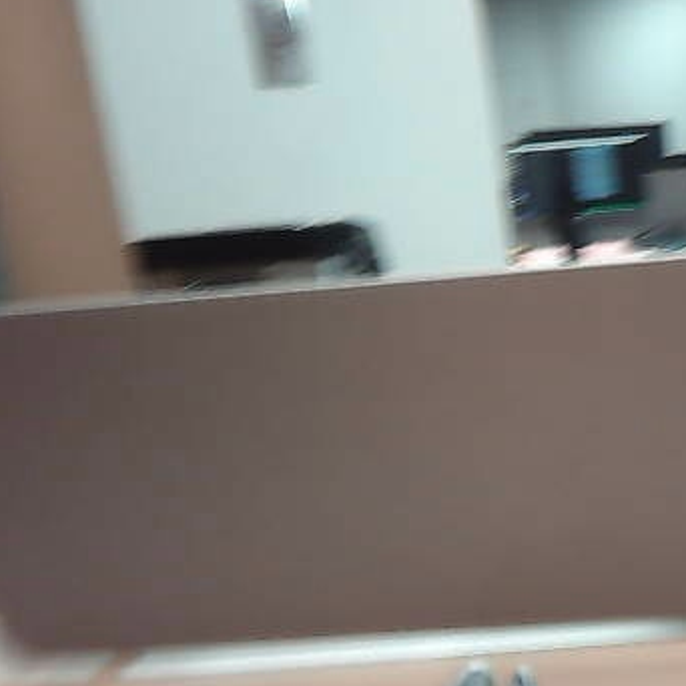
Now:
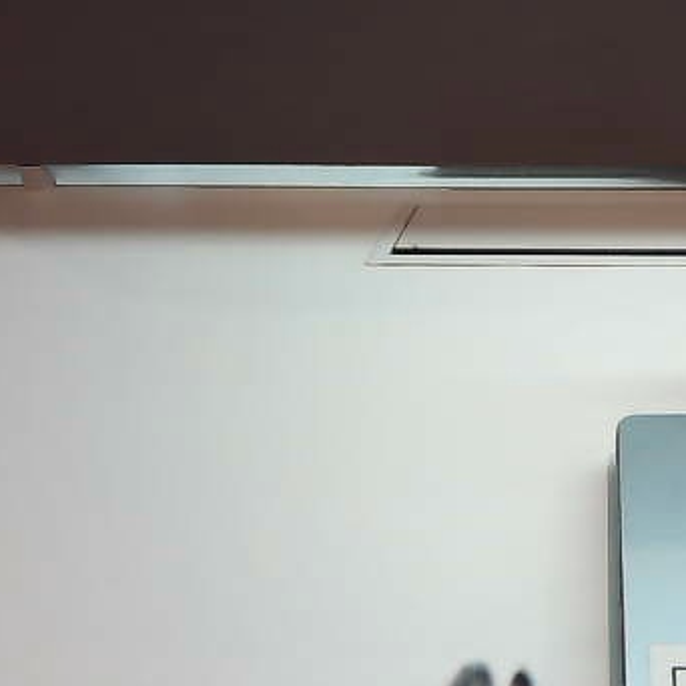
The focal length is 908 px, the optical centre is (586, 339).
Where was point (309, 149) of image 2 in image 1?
[349, 629]
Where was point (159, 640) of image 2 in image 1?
out of view
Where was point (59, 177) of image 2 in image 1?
[122, 668]
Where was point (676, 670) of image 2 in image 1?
out of view
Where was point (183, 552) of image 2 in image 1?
out of view
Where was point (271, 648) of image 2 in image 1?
out of view
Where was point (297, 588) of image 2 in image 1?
out of view
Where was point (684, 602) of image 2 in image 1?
out of view
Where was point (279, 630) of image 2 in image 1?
out of view
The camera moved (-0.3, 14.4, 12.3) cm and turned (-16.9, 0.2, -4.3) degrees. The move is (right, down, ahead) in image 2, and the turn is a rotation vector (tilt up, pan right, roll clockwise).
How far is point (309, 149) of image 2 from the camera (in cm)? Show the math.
Same point in image 1: (349, 629)
Lens distortion: small
With the camera's turn undone = (349, 629) rotated by (16.9, -0.2, 4.3) degrees = (346, 335)
Parallax in y = 335 - 149 = 186 px
Pixels from centre = 335 - 339 = -4 px
Depth = (focal length * move down - pixels from centre * move ahead) / parallax = (908 * 14.4 - (-4) * 12.3) / 186 = (13075.2 - (-49.2)) / 186 = 13124.4 / 186 = 70.6 cm
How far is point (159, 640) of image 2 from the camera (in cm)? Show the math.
Same point in image 1: out of view, so can't triangulate
Depth by eye: about 31.3 cm
